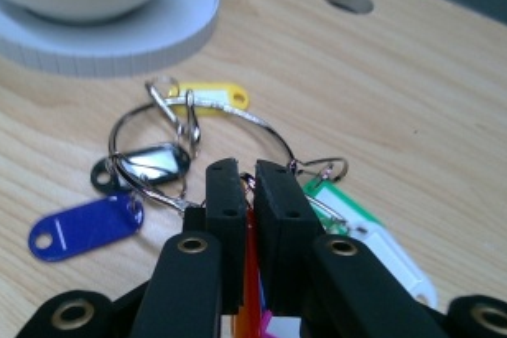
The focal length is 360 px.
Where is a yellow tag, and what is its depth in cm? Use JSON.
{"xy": [227, 93], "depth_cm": 21.3}
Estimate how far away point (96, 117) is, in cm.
18.9
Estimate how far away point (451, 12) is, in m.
0.332
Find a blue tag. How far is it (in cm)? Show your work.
Location: (74, 231)
Edges: (30, 245), (141, 208)
Size in the image = √((141 − 30)² + (245 − 208)²) = 117 px
True size ≈ 4.7 cm
Distance = focal length × true size / size in the image = 360 × 4.7 / 117 = 14.5 cm
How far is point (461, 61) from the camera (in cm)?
28.2
